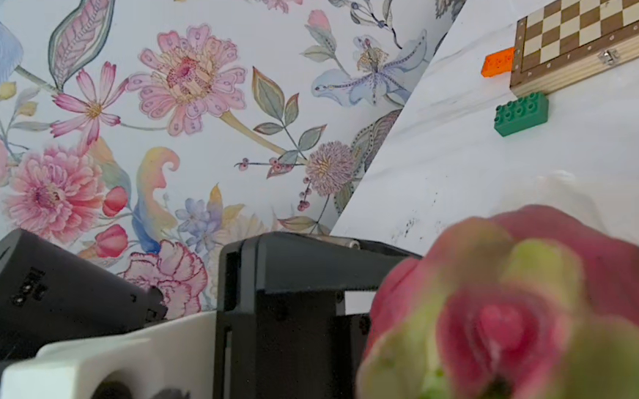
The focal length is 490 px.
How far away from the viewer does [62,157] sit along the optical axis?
0.713 metres

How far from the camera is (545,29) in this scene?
1.815ft

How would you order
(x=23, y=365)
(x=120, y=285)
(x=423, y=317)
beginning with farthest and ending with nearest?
(x=120, y=285) > (x=23, y=365) > (x=423, y=317)

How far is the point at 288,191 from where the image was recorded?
2.742ft

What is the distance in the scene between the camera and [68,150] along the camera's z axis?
0.714 meters

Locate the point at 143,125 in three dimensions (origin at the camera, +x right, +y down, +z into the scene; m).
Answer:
(-0.231, -0.100, 0.738)

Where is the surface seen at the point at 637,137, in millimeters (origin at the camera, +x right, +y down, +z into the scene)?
(304, -54, 417)

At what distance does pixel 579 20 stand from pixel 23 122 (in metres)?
0.686

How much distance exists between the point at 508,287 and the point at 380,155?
2.360 feet

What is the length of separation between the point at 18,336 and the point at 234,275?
0.080 meters

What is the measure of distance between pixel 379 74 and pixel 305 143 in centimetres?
17.6

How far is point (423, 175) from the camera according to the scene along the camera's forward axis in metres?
0.674

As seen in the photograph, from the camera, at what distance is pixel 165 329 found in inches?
7.18

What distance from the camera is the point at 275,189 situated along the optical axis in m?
0.828

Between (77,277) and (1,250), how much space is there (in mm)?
29

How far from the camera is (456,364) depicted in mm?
79

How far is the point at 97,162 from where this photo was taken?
0.729m

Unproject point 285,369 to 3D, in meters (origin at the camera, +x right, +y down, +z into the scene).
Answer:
(-0.010, 0.057, 0.193)

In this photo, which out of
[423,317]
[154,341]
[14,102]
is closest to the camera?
[423,317]

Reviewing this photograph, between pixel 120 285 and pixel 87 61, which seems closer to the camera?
pixel 120 285

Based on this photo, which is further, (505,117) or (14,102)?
(14,102)

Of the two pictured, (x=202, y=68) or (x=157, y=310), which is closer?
(x=157, y=310)

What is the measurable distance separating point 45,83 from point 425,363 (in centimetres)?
71.7
